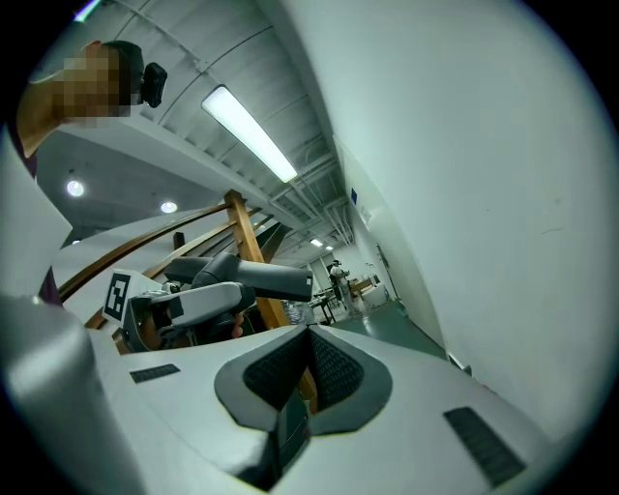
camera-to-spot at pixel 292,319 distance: 5.9 feet
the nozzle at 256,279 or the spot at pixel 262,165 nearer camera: the nozzle at 256,279
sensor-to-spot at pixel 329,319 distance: 11.4 feet
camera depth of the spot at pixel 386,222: 3.8 feet
